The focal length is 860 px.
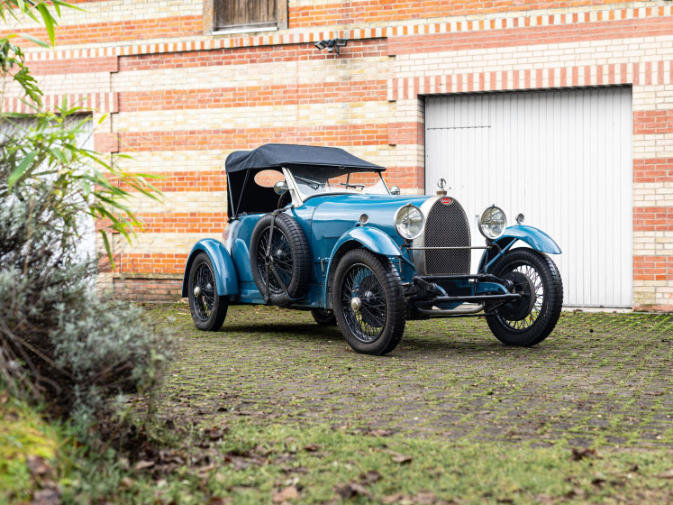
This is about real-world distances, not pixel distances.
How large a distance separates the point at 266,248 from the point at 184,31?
18.7 feet

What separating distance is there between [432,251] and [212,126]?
6.21m

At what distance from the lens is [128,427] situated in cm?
397

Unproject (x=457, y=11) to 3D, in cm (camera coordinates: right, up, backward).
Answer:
(163, 325, -1154)

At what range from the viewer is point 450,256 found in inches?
298

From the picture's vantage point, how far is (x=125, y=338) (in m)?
3.73

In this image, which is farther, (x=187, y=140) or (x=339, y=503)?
(x=187, y=140)

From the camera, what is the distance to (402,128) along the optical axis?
11.8m

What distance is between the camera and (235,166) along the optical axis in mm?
9311

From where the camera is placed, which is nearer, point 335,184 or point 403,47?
point 335,184

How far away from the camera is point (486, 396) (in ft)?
17.4

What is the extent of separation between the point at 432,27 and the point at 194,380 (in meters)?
7.27

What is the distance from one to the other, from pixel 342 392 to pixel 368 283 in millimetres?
1876

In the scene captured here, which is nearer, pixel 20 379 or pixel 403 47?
pixel 20 379

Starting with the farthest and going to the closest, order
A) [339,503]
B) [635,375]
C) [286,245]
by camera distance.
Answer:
[286,245], [635,375], [339,503]

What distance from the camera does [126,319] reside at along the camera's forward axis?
13.1 ft

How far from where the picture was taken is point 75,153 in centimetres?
409

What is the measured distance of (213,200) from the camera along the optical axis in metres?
12.7

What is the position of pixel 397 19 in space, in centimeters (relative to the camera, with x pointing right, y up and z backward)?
(85, 322, -1185)

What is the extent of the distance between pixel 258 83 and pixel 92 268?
877 cm

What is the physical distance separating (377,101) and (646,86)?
3554mm

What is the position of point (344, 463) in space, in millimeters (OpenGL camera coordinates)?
(36, -928, -3787)

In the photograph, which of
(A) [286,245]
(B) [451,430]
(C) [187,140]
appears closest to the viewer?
(B) [451,430]
